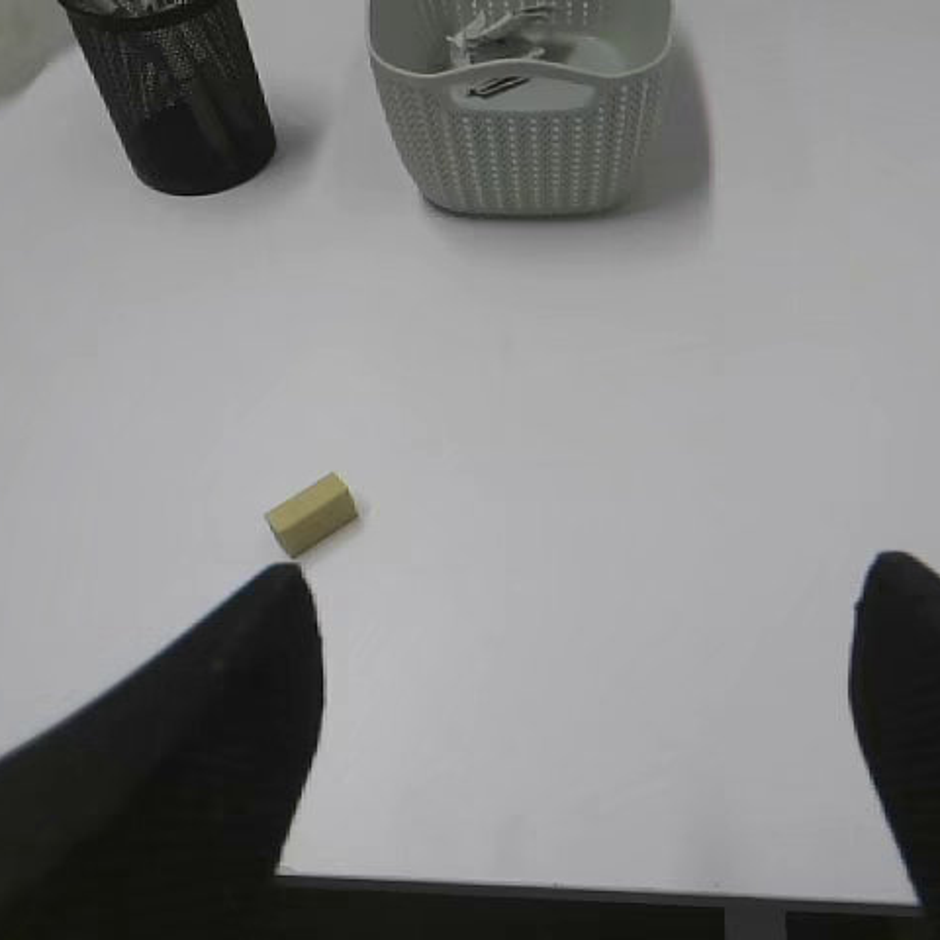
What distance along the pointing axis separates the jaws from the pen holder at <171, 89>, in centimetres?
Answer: 40.3 centimetres
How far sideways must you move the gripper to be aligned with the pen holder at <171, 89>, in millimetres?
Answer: 197 millimetres left
